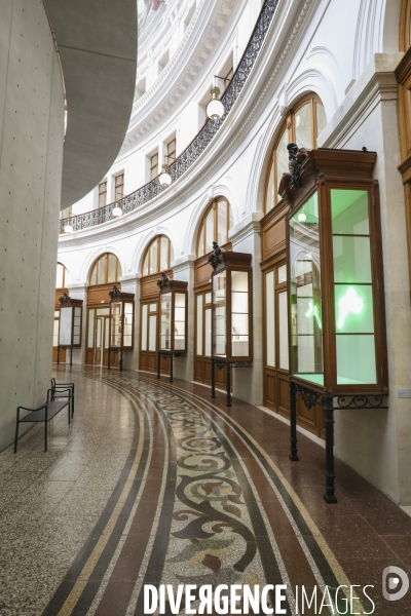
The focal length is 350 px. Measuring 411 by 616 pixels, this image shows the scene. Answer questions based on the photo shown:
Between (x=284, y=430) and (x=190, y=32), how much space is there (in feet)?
38.7

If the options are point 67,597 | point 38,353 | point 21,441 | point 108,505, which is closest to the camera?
point 67,597

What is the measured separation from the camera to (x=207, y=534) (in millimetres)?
2588

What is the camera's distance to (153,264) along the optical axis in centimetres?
1420

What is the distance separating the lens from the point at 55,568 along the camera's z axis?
218 cm

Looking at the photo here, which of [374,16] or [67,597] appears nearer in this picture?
[67,597]

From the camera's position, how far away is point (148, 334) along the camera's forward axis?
14047 mm

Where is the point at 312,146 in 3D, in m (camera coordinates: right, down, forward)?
(1.73, -2.61, 5.61)

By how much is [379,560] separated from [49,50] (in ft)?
24.5

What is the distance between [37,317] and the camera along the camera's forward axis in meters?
5.50

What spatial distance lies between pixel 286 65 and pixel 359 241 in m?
4.48

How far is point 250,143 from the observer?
26.0ft

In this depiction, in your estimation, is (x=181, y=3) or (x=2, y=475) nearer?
(x=2, y=475)

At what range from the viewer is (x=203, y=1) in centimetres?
981

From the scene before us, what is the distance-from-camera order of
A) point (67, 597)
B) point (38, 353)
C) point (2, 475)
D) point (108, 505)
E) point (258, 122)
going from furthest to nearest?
point (258, 122) → point (38, 353) → point (2, 475) → point (108, 505) → point (67, 597)

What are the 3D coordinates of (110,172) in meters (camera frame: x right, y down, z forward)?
(-4.63, -6.58, 16.92)

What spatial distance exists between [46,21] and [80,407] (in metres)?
6.61

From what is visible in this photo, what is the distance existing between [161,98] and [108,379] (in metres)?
10.4

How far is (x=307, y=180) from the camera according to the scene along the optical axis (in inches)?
148

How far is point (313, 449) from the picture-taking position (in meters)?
4.61

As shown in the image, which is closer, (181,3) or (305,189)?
(305,189)

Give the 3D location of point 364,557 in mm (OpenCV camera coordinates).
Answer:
(1062, 1674, 2326)

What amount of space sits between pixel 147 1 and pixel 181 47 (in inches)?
267
